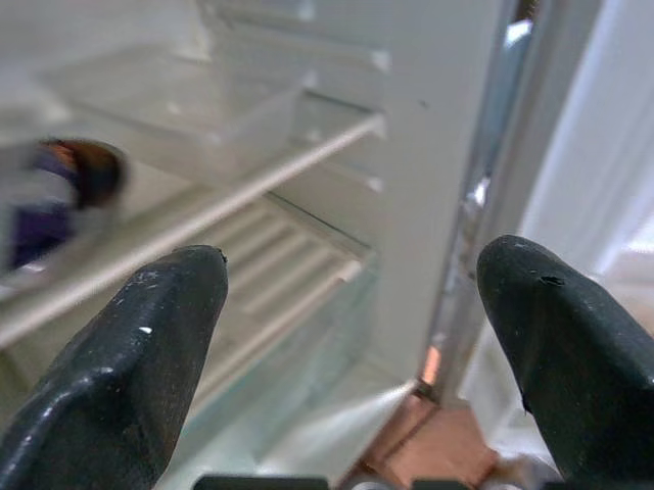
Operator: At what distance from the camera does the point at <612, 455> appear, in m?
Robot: 0.062 metres
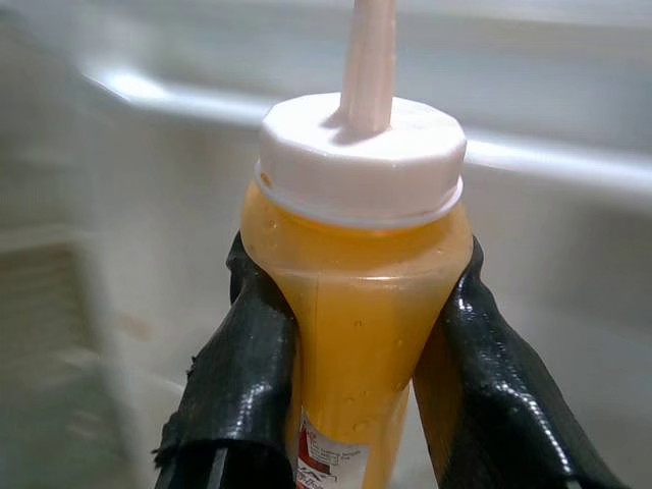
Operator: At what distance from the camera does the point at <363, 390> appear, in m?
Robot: 0.077 metres
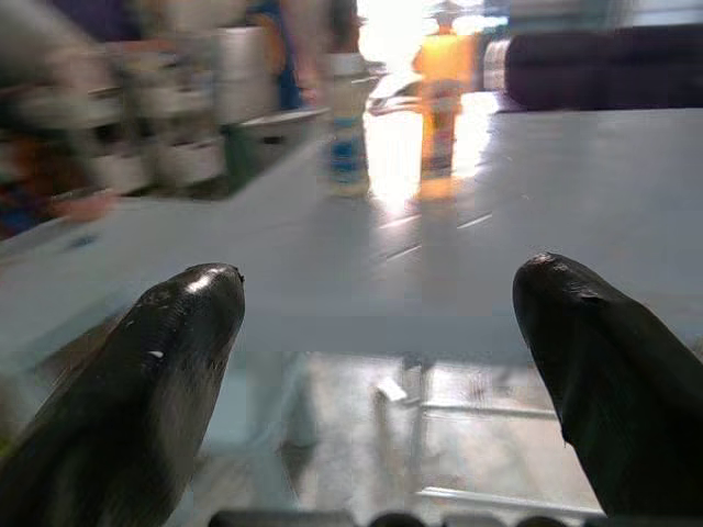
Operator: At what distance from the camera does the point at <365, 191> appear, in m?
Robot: 0.472 metres
